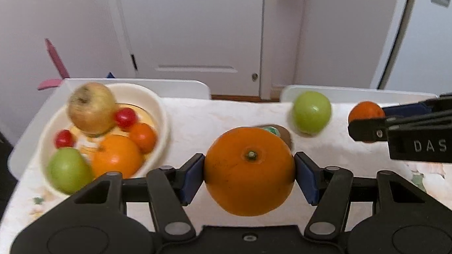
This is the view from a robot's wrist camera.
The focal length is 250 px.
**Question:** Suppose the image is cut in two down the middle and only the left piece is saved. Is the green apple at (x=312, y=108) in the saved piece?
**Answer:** no

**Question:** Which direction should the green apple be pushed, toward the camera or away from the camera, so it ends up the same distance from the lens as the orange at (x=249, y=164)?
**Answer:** toward the camera

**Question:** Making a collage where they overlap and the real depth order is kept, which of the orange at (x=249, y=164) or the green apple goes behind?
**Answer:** the green apple

